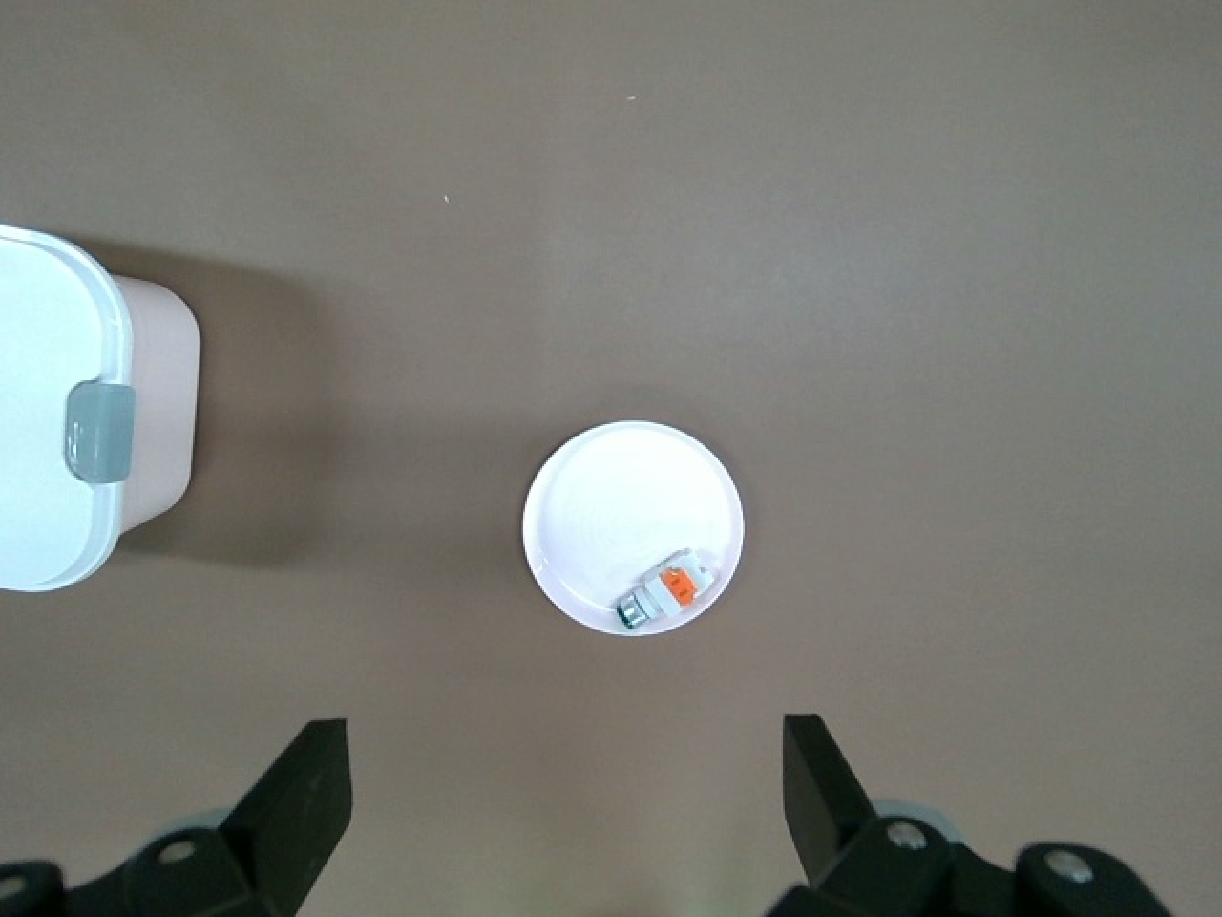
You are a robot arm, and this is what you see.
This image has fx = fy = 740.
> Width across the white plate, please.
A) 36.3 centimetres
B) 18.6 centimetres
B)
